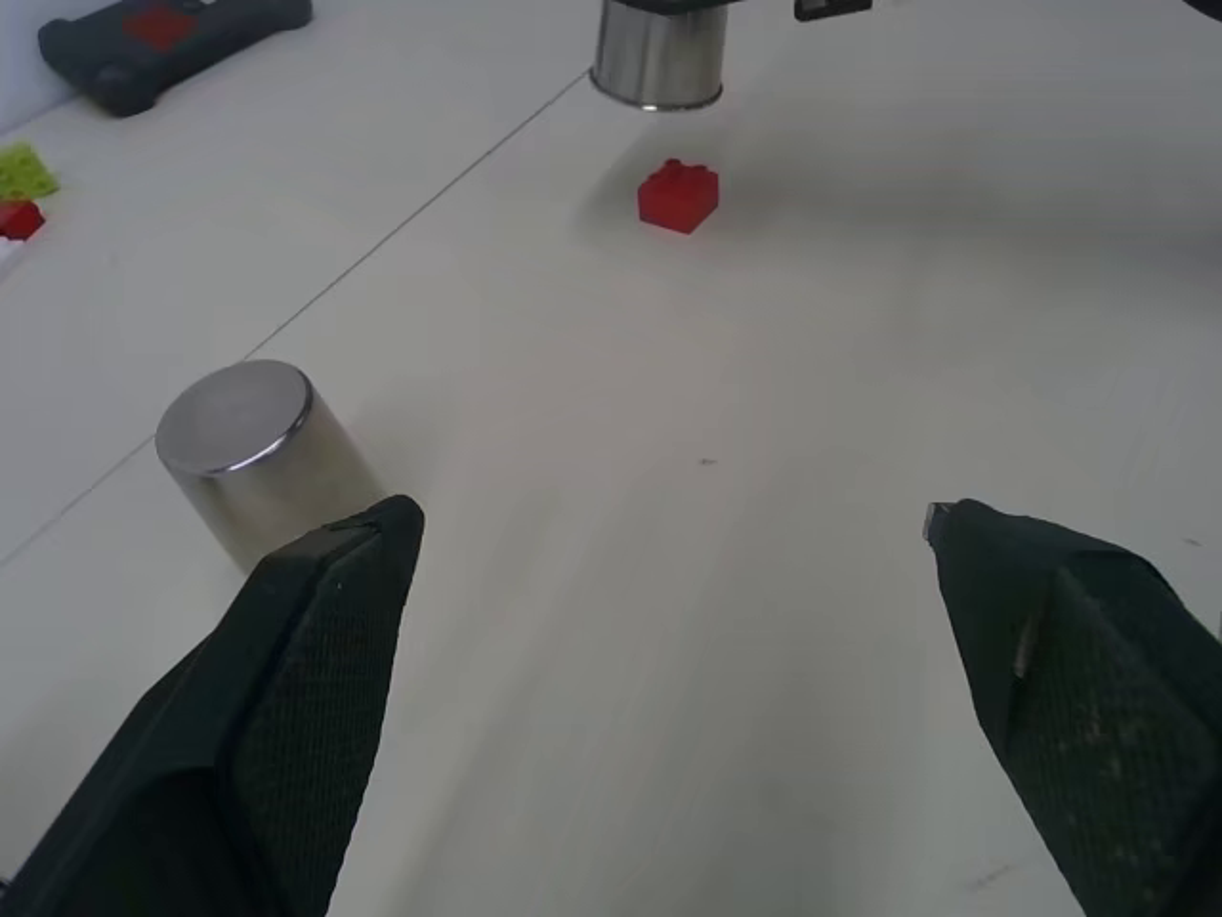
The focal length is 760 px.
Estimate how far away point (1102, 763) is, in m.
0.07
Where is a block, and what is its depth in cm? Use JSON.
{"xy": [680, 197], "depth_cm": 35.8}
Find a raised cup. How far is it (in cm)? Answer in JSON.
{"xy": [661, 56], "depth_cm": 30.2}
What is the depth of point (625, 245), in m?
0.36
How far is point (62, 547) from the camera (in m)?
0.28
